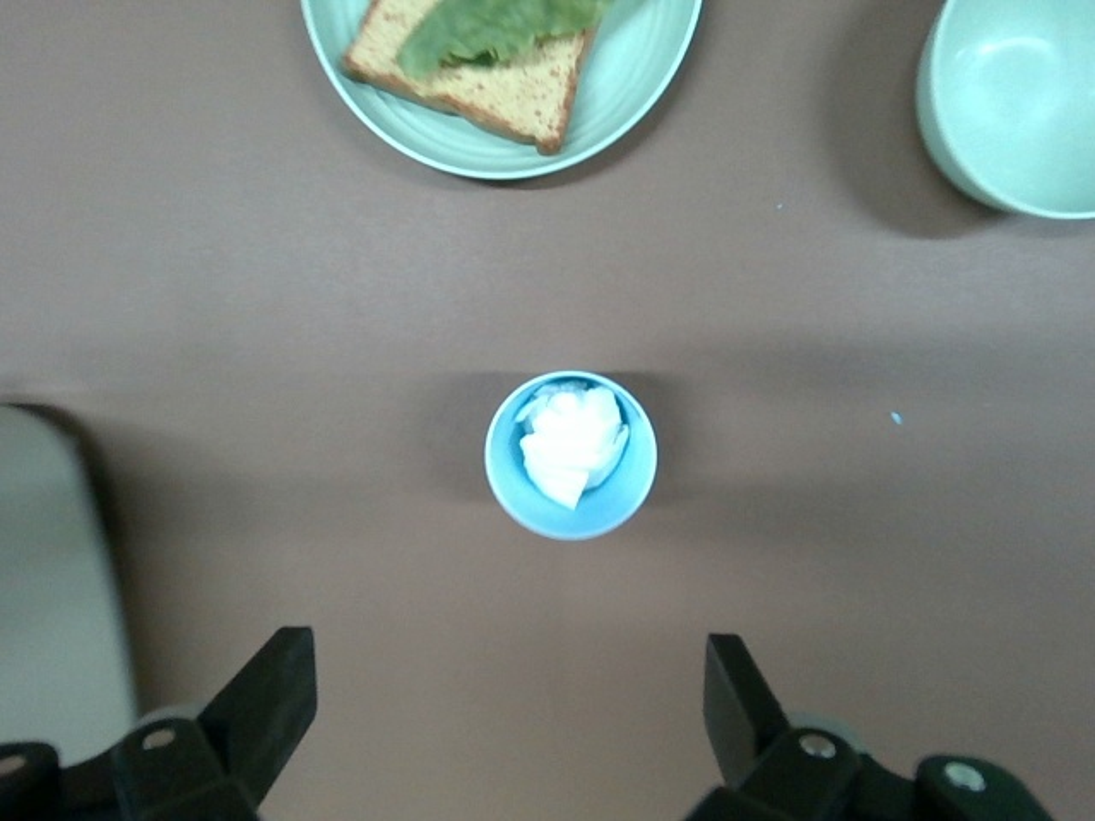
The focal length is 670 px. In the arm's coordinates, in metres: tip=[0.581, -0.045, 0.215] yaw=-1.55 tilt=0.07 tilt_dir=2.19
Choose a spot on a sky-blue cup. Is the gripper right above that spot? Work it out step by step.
Sky-blue cup: pixel (606, 505)
Going straight down, the gripper lands at: (553, 495)
Error right in the image ≈ 0.027 m
Error up in the image ≈ -0.004 m
Image right, in the arm's axes = (cos(yaw), sin(yaw)) = (cos(-1.55), sin(-1.55)) = (0.021, -1.000)
Image up, in the arm's axes = (-sin(yaw), cos(yaw)) = (1.000, 0.021)
Move = error right × image right + error up × image up = 0.027 × (0.021, -1.000) + (-0.004) × (1.000, 0.021) = (-0.003, -0.027) m
Goal = tip + move = (0.581, -0.045) + (-0.003, -0.027) = (0.578, -0.072) m
Distance to move = √((-0.003)² + (-0.027)²) = 0.027 m
Lined up (within 0.02 m)? 0.027 ≥ 0.02, so no
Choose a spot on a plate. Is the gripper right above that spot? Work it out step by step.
Plate: pixel (644, 35)
Going straight down, the gripper lands at: (553, 495)
Error right in the image ≈ 0.050 m
Error up in the image ≈ 0.232 m
Image right, in the arm's axes = (cos(yaw), sin(yaw)) = (cos(-1.55), sin(-1.55)) = (0.021, -1.000)
Image up, in the arm's axes = (-sin(yaw), cos(yaw)) = (1.000, 0.021)
Move = error right × image right + error up × image up = 0.050 × (0.021, -1.000) + 0.232 × (1.000, 0.021) = (0.233, -0.045) m
Goal = tip + move = (0.581, -0.045) + (0.233, -0.045) = (0.814, -0.090) m
Distance to move = √(0.233² + (-0.045)²) = 0.237 m
Lined up (within 0.02 m)? 0.237 ≥ 0.02, so no
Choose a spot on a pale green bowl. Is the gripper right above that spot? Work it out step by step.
Pale green bowl: pixel (1005, 84)
Going straight down, the gripper lands at: (553, 495)
Error right in the image ≈ 0.227 m
Error up in the image ≈ 0.200 m
Image right, in the arm's axes = (cos(yaw), sin(yaw)) = (cos(-1.55), sin(-1.55)) = (0.021, -1.000)
Image up, in the arm's axes = (-sin(yaw), cos(yaw)) = (1.000, 0.021)
Move = error right × image right + error up × image up = 0.227 × (0.021, -1.000) + 0.200 × (1.000, 0.021) = (0.205, -0.223) m
Goal = tip + move = (0.581, -0.045) + (0.205, -0.223) = (0.786, -0.268) m
Distance to move = √(0.205² + (-0.223)²) = 0.303 m
Lined up (within 0.02 m)? 0.303 ≥ 0.02, so no
